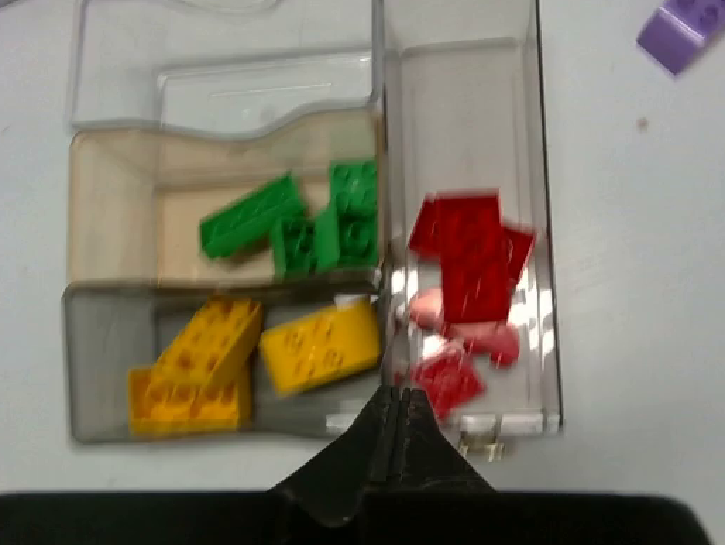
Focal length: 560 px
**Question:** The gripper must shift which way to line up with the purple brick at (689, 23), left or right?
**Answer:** right

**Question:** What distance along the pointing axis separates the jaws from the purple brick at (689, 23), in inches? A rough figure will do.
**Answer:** about 9 inches

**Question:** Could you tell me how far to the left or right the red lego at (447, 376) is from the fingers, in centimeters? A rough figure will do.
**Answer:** right by 2 centimeters

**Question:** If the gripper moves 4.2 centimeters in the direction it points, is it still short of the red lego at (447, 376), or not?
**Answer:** yep

